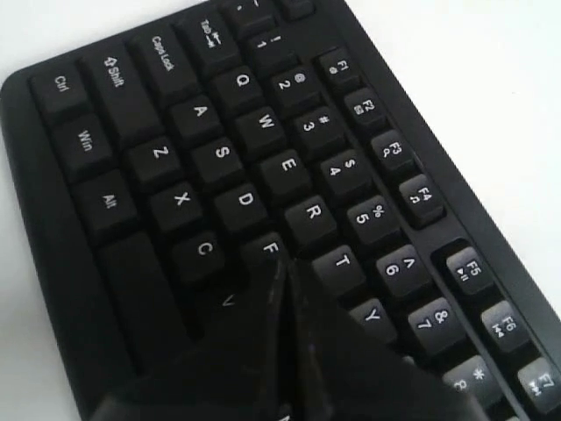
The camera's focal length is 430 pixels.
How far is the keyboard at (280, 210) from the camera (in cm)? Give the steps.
Physical size ≈ 15.8 cm
Edges: (22, 210), (484, 210)
Apparent size = 484 - 22 = 462 px
Depth = focal length · physical size / apparent size = 430 · 15.8 / 462 = 14.7 cm
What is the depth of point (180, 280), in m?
0.137
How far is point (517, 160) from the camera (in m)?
0.180
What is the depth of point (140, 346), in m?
0.131
